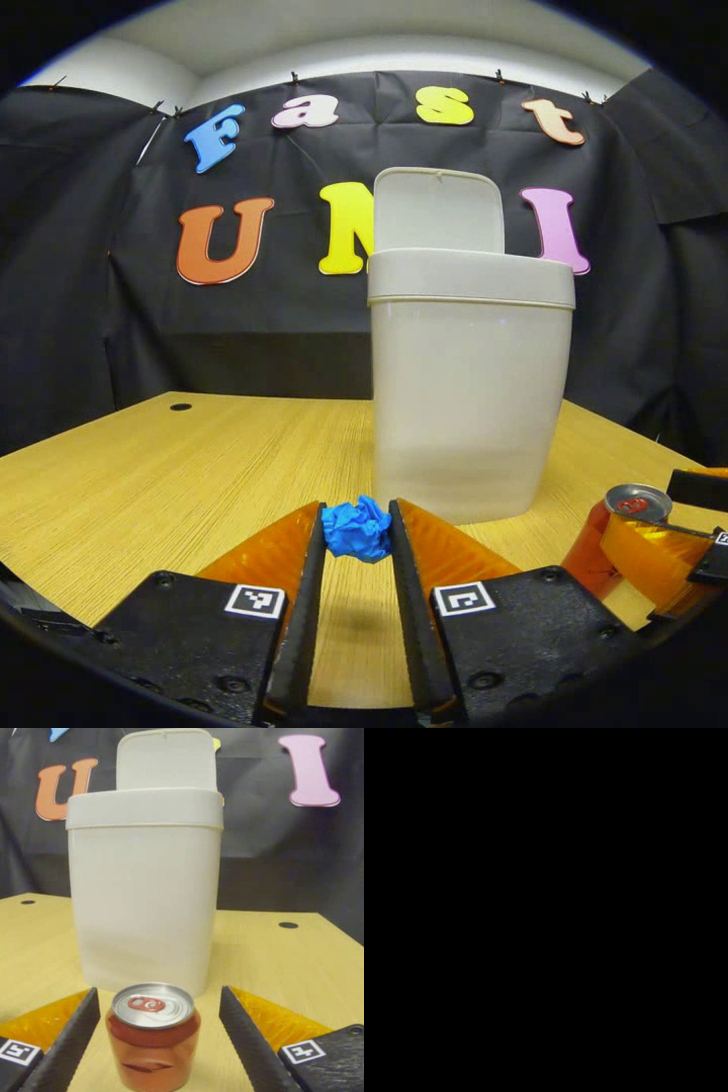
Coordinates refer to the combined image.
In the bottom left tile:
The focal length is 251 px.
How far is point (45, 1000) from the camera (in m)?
0.286
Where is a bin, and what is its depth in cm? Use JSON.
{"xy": [143, 898], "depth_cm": 29.2}
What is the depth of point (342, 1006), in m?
0.236
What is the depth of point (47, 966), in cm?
38.6
